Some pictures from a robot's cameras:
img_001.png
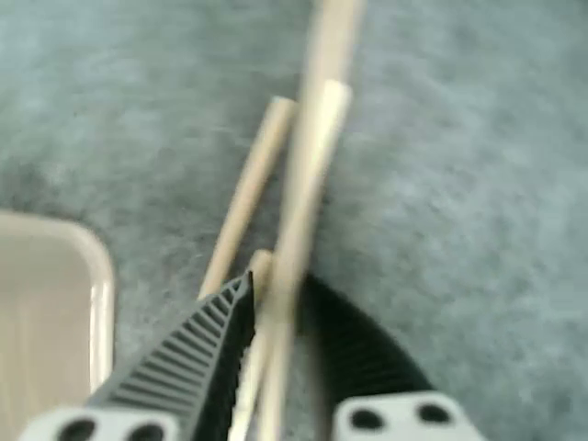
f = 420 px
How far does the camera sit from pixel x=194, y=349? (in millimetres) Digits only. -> 93
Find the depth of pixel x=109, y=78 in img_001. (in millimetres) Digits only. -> 145
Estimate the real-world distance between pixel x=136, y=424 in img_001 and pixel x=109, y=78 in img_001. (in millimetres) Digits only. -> 117
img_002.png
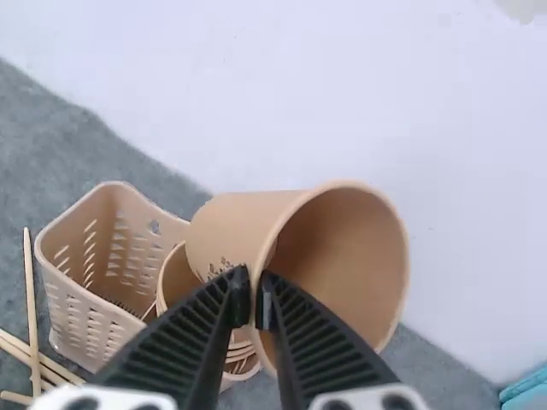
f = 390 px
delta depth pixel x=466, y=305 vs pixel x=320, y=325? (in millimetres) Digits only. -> 375
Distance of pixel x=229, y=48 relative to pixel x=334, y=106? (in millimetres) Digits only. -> 129
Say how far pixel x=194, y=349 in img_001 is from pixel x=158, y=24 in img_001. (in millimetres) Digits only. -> 107
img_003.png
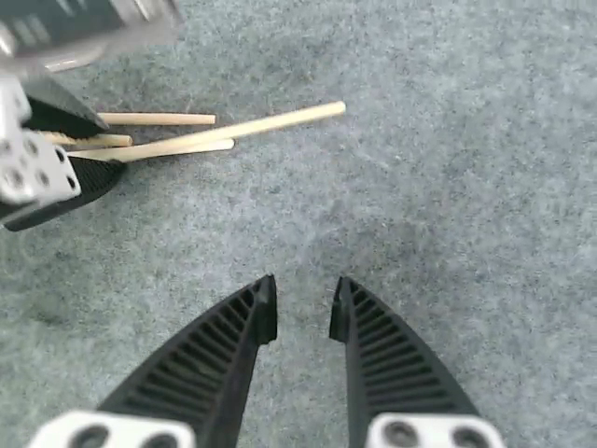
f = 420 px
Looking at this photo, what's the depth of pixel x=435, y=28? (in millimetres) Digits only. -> 227
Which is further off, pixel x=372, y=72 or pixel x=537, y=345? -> pixel x=372, y=72
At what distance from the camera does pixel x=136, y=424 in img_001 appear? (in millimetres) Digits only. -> 72
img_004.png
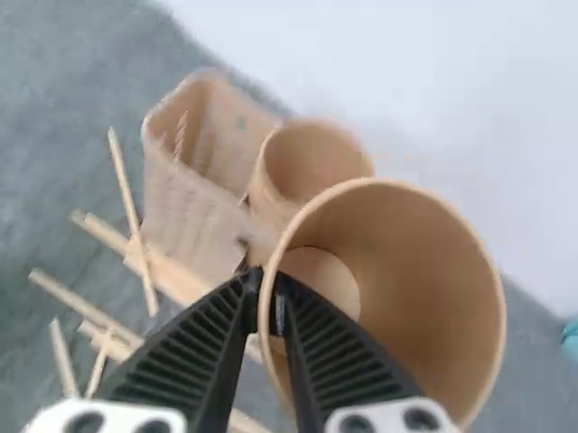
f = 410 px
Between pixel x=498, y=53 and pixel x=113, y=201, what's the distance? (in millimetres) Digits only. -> 377
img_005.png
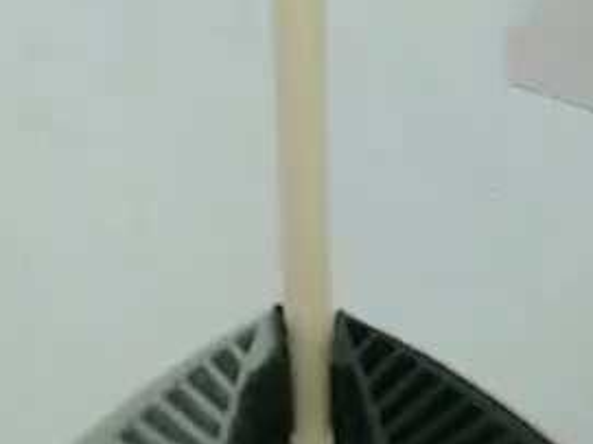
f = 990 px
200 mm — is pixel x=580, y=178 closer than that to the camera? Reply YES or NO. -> NO
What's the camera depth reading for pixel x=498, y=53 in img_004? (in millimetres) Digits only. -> 356
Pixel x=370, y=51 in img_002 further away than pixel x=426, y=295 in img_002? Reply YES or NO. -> NO
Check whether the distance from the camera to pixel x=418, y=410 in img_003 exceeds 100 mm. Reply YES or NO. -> NO
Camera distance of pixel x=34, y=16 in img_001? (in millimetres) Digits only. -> 146
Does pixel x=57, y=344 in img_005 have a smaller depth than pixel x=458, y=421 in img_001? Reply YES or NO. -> NO
